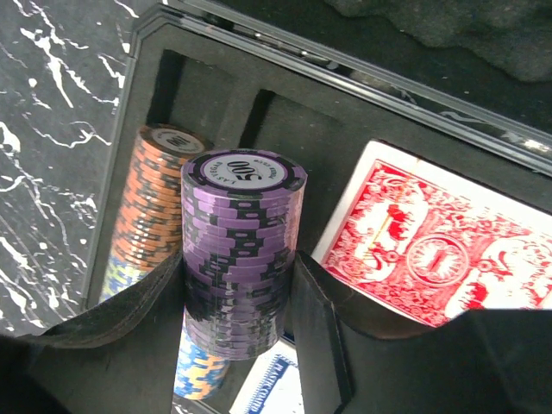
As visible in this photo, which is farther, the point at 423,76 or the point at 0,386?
the point at 423,76

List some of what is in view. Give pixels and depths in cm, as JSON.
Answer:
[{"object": "red deck", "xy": [464, 246], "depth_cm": 15.0}, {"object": "orange chips", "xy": [147, 198], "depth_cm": 17.6}]

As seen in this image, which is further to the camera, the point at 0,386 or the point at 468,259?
the point at 468,259

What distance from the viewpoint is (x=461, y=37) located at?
13.7 cm

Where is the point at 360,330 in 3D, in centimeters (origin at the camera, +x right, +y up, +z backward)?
(1.5, -2.2, -6.8)

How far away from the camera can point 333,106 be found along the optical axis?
0.156 meters

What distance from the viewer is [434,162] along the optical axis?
0.488 feet

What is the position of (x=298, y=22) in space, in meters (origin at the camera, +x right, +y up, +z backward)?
(0.009, 0.073, -0.149)

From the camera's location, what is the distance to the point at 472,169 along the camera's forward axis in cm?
14.6

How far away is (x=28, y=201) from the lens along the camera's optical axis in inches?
11.70

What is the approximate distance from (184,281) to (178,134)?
88 mm

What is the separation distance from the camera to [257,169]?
12.0 centimetres

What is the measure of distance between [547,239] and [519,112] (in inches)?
1.82

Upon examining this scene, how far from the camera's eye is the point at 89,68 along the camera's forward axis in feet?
0.797

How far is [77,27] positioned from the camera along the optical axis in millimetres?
237

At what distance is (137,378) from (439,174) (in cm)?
12.4

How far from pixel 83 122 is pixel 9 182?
0.346ft

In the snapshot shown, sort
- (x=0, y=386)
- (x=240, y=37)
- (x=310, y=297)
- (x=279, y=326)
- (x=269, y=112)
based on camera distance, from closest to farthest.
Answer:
(x=0, y=386)
(x=310, y=297)
(x=279, y=326)
(x=240, y=37)
(x=269, y=112)
